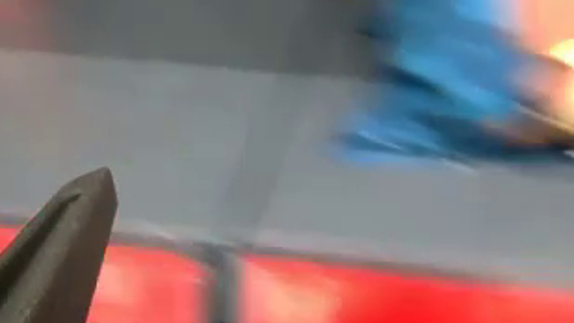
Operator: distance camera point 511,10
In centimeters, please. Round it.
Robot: 25 centimeters.
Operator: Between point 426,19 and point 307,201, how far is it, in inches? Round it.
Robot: Best guess: 4 inches.
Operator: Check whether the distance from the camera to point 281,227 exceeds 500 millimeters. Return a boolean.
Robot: False
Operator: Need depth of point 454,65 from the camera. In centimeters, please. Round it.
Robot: I'd estimate 26 centimeters.
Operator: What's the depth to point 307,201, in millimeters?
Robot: It's 256 millimeters away.
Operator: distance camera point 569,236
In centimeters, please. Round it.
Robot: It's 24 centimeters away.
